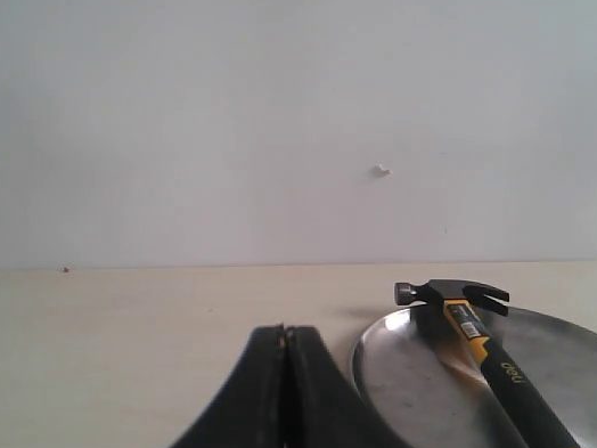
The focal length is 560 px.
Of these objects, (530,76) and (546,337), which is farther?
(530,76)

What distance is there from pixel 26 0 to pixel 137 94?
14.0cm

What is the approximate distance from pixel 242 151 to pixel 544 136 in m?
0.352

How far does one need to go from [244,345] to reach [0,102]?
382mm

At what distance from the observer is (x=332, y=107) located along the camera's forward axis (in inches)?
25.11

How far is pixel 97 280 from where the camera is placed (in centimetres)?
67.7

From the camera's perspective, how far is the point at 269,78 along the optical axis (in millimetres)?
619

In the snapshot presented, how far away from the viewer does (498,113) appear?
65.2cm

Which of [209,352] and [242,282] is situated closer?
[209,352]

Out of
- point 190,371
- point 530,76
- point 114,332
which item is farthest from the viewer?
point 530,76

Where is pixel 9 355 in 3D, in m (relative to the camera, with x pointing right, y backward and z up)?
(-0.273, -0.529, -0.124)

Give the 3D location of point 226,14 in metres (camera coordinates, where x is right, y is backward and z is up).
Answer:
(-0.076, -0.587, 0.220)

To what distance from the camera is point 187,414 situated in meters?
0.453

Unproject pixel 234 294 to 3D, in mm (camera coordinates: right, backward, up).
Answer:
(-74, -644, -81)

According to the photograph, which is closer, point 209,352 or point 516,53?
point 209,352

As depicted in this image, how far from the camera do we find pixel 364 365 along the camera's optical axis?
0.496 meters

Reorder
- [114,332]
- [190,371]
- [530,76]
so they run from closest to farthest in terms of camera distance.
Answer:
1. [190,371]
2. [114,332]
3. [530,76]

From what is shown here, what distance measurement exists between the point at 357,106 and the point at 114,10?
0.279 meters

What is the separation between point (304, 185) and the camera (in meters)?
0.676

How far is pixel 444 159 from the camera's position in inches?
26.42

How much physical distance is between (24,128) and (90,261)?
18.0 centimetres

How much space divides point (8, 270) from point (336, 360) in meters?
0.444

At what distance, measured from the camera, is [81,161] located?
2.128 ft
